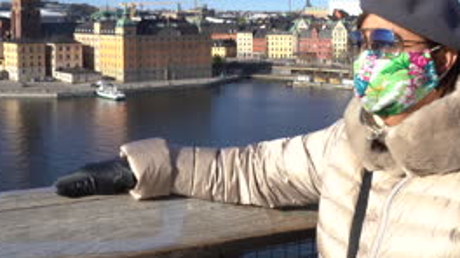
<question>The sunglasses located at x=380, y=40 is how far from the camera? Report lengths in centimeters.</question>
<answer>approx. 250.1 centimeters</answer>
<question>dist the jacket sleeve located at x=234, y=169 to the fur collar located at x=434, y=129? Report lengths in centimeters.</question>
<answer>approx. 50.2 centimeters</answer>
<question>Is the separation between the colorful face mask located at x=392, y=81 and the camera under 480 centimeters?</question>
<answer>yep</answer>
